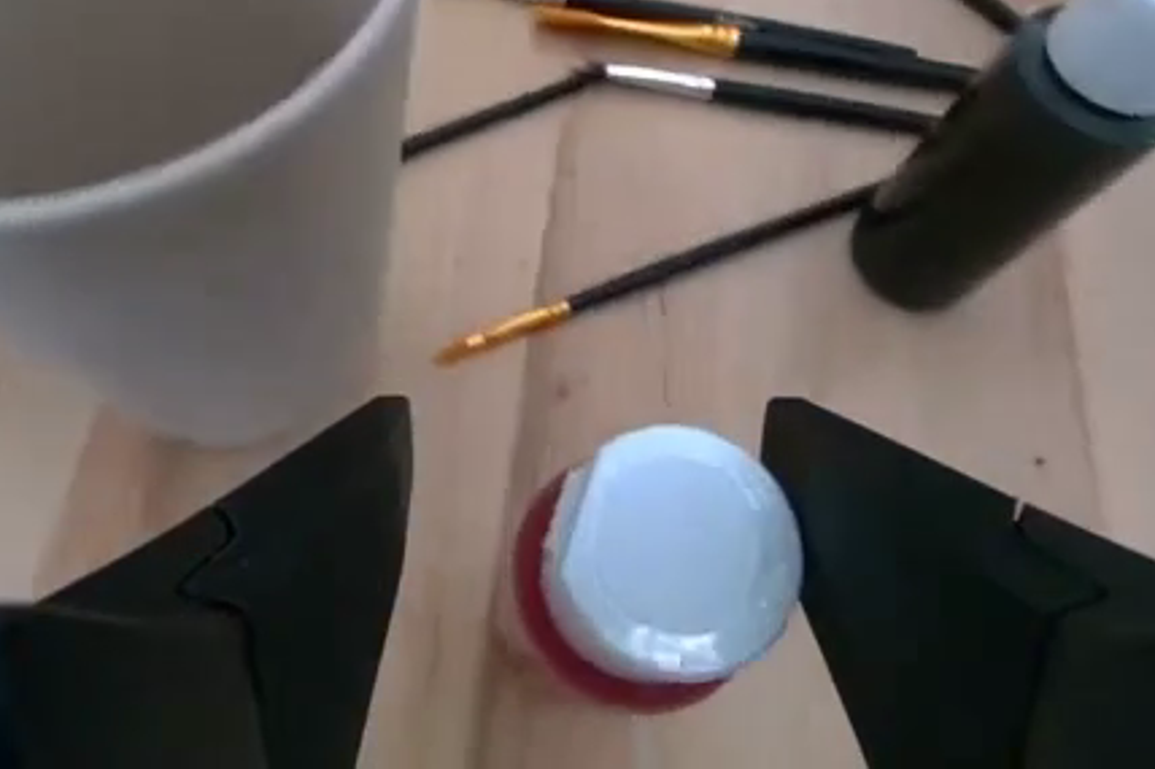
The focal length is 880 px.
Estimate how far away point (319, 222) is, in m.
0.11
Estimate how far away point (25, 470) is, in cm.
18.7
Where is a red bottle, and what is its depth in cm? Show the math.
Location: (657, 567)
Endpoints: (581, 465), (732, 679)
Span in pixels = sqrt((732 - 581)^2 + (679 - 465)^2) = 262 px
Actual span: about 2.7 cm
Distance from the camera = focal length * actual span / span in pixels = 880 * 2.7 / 262 = 9.1 cm
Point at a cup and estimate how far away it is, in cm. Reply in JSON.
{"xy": [22, 98], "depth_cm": 14.8}
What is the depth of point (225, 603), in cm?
6.1
